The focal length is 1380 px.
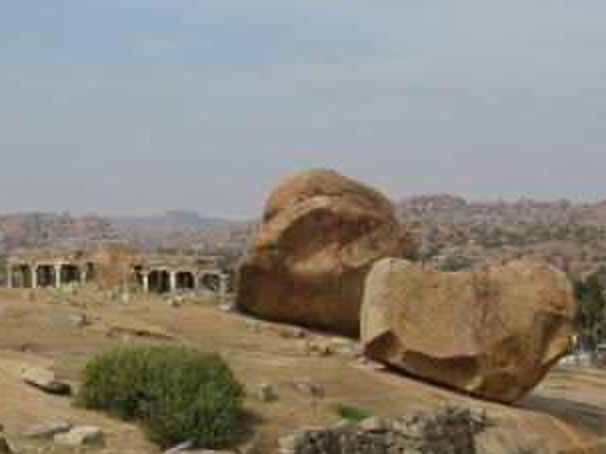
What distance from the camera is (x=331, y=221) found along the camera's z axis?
3806cm

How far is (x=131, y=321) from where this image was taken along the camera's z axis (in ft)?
130

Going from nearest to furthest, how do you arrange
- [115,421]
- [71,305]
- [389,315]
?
[115,421], [389,315], [71,305]

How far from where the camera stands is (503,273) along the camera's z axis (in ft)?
95.8

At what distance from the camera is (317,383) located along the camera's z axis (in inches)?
1173

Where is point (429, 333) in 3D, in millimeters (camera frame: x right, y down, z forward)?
(2600, 2197, 28856)

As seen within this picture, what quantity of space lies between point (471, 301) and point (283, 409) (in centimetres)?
464

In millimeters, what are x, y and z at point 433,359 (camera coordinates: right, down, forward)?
(2691, 2744, 28950)

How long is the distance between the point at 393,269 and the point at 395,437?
201 inches

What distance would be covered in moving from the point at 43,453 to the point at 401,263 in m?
11.4

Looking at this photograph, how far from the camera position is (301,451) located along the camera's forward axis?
886 inches

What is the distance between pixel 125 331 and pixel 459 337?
1162 centimetres

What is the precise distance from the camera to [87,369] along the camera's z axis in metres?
25.6

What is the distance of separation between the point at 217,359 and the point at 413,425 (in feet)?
12.6

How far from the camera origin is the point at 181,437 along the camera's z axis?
23577 millimetres

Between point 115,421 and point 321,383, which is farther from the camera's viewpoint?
point 321,383

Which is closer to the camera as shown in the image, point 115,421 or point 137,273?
point 115,421

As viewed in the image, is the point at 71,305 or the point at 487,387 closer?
the point at 487,387

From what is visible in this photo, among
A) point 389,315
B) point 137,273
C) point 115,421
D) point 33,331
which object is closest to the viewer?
point 115,421

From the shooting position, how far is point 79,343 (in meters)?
34.0

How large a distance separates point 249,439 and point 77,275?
49.2m

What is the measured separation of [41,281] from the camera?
73.3 m

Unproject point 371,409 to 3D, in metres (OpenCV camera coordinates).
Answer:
(1.37, 3.69, 28.17)
